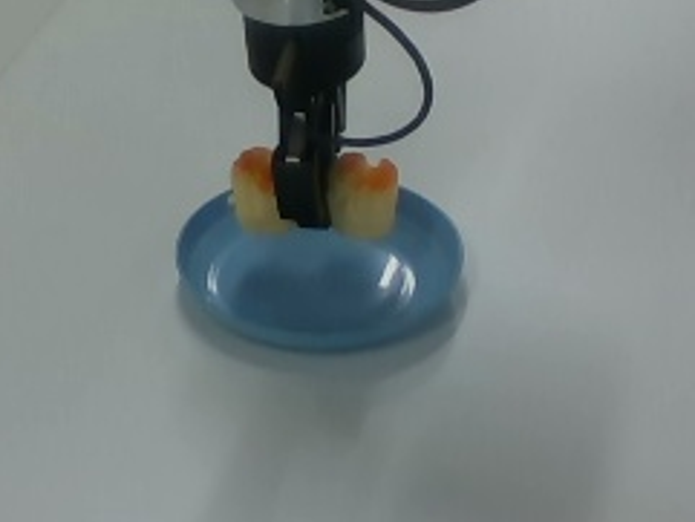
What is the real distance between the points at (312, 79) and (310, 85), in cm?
0.5
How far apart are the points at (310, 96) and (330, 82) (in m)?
0.015
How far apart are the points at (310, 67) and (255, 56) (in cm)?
3.7
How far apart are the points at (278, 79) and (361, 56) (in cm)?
5.5
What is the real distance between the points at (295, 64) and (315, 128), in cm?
4.9
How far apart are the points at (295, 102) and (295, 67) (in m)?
0.026
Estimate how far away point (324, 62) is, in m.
1.069
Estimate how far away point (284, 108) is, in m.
1.096
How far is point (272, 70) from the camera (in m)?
1.082
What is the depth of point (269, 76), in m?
1.087
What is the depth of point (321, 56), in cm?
106.6
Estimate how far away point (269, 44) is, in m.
1.069
